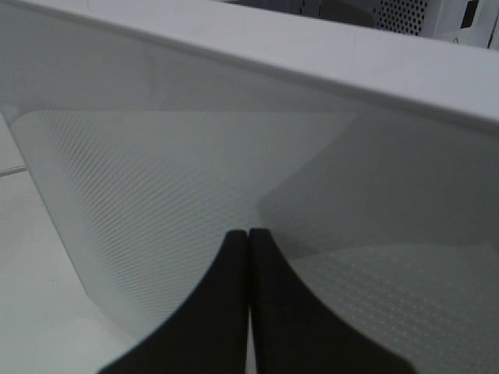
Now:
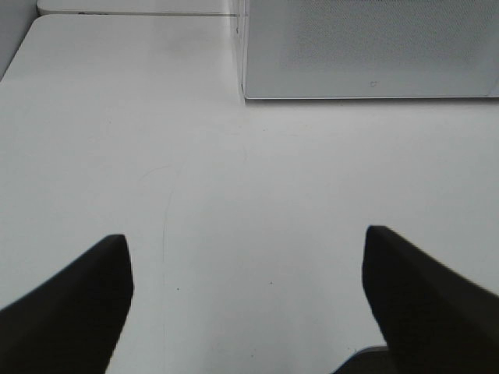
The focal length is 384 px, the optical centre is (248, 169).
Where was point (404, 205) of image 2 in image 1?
out of view
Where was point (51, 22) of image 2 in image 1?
out of view
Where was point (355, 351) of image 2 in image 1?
out of view
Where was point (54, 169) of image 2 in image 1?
out of view
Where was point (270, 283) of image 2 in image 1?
out of view
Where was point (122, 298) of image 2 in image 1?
on the gripper
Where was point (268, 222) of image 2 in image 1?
out of view
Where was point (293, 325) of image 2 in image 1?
out of view
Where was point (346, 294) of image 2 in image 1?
out of view
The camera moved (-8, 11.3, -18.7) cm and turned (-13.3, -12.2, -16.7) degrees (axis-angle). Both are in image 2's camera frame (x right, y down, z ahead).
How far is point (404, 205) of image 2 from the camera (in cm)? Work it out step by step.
In image 1: out of view, so can't triangulate
Estimated depth ≈ 44.2 cm
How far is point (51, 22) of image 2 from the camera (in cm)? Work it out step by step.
In image 1: out of view, so can't triangulate
Estimated depth ≈ 70.0 cm
